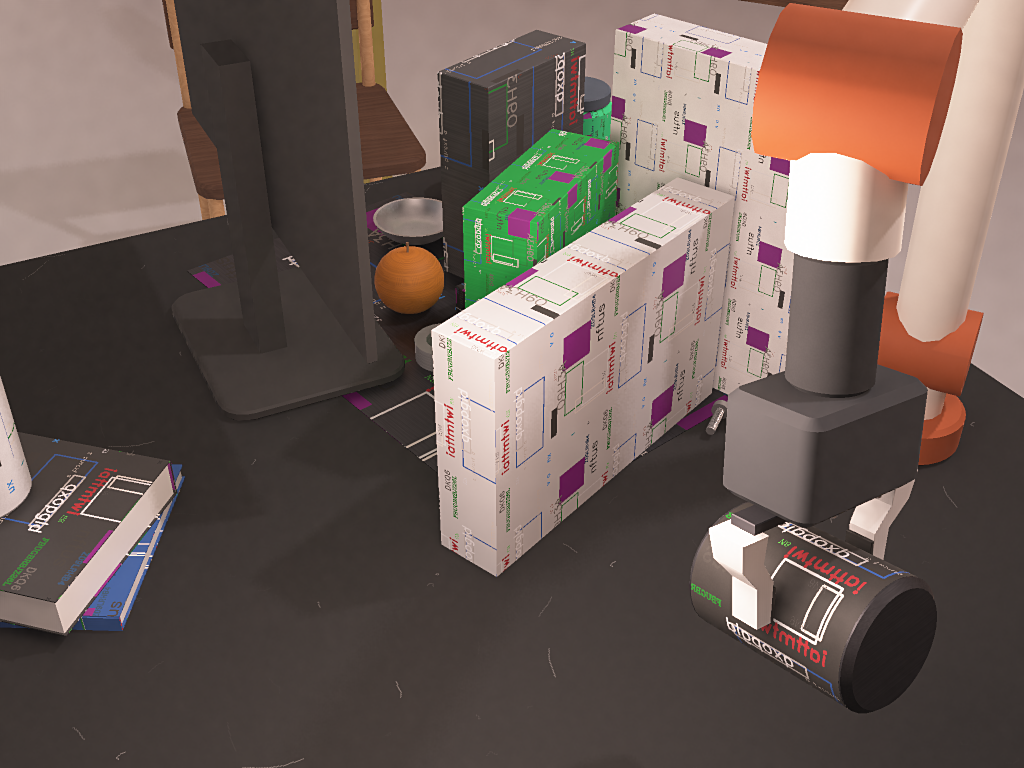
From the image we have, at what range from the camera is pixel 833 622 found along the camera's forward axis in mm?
581

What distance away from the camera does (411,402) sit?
1.05 meters

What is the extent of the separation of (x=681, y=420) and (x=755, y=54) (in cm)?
30.6

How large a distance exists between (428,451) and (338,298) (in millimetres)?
166

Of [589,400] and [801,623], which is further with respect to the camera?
[589,400]

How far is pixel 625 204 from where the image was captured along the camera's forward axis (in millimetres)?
1040

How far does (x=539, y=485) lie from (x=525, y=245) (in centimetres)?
17.5

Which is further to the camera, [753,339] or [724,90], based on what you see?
[753,339]

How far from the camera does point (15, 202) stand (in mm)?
3154

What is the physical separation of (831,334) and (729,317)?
1.516 ft

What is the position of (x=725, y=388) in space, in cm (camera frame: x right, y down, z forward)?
(18.7, 0.4, 105.6)

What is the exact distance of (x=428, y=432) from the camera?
1014 millimetres

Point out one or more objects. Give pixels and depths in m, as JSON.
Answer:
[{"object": "bowl", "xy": [411, 220], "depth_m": 1.313}, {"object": "box", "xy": [576, 370], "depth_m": 0.852}]

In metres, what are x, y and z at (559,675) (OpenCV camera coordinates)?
(0.032, 0.194, 0.801)

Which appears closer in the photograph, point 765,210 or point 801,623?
point 801,623

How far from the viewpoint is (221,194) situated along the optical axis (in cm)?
221.0

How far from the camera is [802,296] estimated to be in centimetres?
56.1

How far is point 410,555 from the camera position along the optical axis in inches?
35.19
